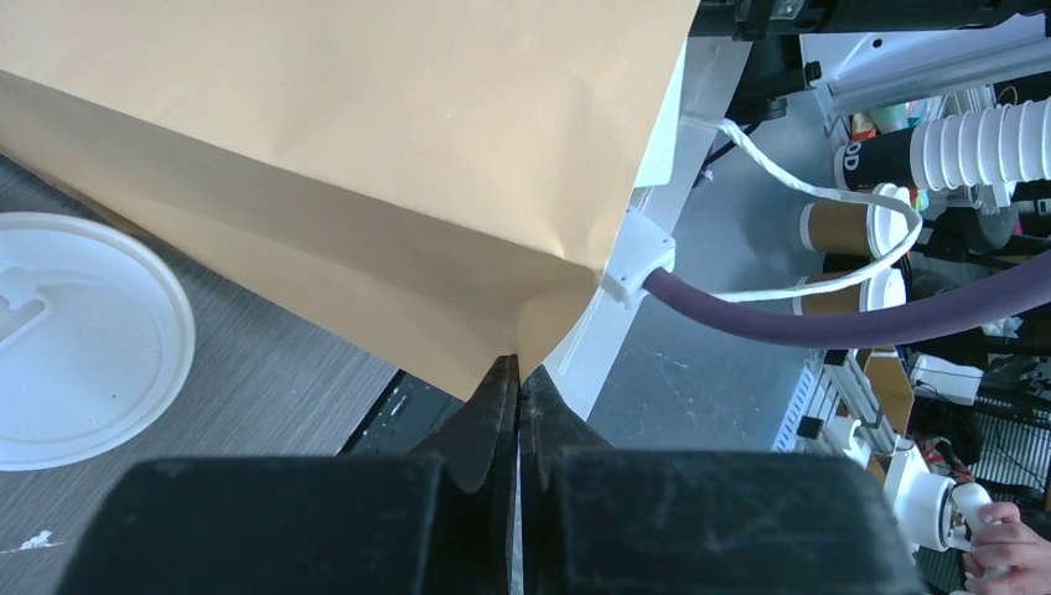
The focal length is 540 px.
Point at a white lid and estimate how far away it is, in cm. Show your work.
Location: (97, 316)
Edge pixels: (97, 223), (97, 454)
Size in the image = 454 - 223 = 231 px
Physical size ~ 8.3 cm
Depth = focal length * physical size / size in the image = 540 * 8.3 / 231 = 19.4 cm
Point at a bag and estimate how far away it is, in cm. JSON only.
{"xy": [377, 151], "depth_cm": 11.6}
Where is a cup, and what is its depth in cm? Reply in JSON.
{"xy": [878, 294], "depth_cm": 60.7}
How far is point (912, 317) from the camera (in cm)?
10.5
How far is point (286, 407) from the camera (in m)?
0.320
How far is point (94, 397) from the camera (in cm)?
18.8
